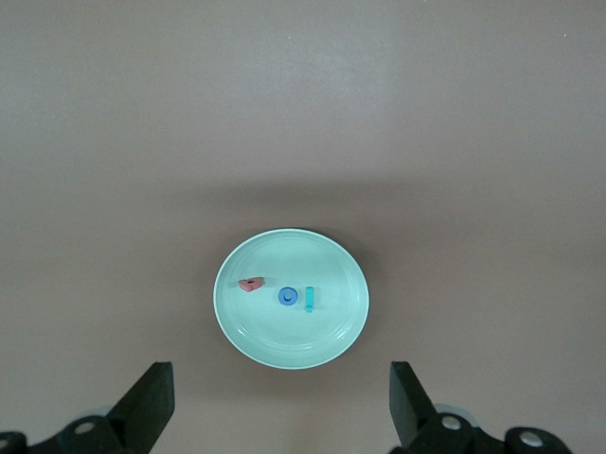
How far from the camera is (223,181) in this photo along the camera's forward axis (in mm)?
452

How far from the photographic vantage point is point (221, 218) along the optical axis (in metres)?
0.47

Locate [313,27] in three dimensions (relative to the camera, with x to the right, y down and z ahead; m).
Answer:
(0.009, -0.225, 0.403)

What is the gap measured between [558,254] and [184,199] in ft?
1.58

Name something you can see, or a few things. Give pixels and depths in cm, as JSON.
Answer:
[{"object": "green plate", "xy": [283, 342], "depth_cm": 49.9}]

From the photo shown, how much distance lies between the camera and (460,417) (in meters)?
0.11

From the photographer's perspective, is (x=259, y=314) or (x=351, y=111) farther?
(x=259, y=314)

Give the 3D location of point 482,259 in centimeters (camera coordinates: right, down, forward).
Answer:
(22.8, 3.7, 47.3)

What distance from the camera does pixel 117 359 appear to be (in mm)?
523

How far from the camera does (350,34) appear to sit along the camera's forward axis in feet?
1.33

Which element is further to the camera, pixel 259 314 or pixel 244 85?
pixel 259 314

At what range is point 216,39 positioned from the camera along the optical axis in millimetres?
408

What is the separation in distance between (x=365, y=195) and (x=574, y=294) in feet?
1.03

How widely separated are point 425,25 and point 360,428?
0.55 metres

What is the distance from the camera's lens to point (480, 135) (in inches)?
16.98

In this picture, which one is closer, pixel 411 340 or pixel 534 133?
pixel 534 133

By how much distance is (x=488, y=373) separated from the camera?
519 millimetres

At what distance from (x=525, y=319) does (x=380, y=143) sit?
1.025 ft
